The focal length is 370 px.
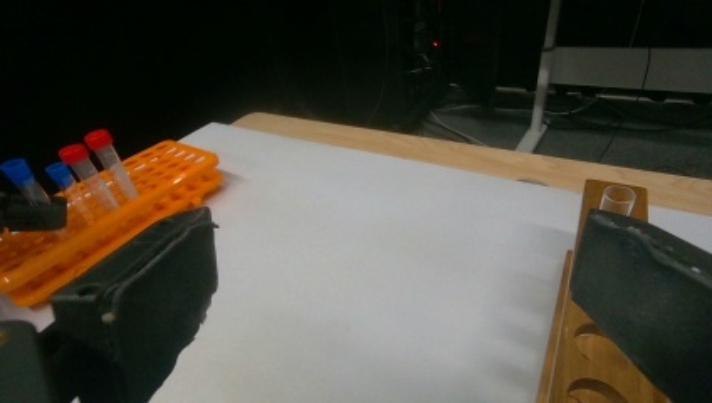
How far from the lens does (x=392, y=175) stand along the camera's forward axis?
44.8 centimetres

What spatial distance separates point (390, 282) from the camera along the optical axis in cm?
31.6

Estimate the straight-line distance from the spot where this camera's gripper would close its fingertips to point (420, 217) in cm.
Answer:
27.4

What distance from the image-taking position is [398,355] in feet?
0.859

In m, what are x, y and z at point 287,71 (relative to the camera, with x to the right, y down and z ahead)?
(-0.299, -0.588, 1.633)

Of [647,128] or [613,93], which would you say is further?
[613,93]

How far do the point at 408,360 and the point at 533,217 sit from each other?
19.4 cm

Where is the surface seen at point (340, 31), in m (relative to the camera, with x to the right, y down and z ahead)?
(-0.059, -0.693, 1.470)

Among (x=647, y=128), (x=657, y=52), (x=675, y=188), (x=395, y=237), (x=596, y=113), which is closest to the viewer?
(x=395, y=237)

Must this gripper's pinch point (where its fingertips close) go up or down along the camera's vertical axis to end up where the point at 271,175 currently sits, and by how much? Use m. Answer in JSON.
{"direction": "up", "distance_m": 0.044}

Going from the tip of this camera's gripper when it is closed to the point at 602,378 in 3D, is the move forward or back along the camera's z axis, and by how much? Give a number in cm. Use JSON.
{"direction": "forward", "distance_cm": 3.7}

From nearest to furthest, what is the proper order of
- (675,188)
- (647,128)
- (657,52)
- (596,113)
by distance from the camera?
(675,188), (657,52), (647,128), (596,113)

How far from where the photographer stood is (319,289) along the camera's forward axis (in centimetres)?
32.1

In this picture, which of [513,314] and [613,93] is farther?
[613,93]

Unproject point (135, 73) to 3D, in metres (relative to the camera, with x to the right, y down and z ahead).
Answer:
(-0.630, -0.371, 1.039)

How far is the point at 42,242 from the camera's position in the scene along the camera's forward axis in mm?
353

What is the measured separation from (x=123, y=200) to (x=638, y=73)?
1.696 meters

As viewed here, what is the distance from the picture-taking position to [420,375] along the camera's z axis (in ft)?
0.814

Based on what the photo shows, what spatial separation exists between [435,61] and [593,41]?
727 millimetres

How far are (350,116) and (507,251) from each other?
1.440m

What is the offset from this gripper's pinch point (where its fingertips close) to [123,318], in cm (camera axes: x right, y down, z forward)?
(-4.7, 1.1, -5.3)

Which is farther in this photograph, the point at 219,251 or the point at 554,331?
the point at 219,251

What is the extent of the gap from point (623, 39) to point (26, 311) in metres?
1.969

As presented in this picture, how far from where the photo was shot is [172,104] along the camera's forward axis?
1.168 m

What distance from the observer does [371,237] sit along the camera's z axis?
36.5 centimetres

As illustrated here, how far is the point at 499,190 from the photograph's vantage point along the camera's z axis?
0.397 m

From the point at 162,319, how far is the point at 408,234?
30.7 centimetres
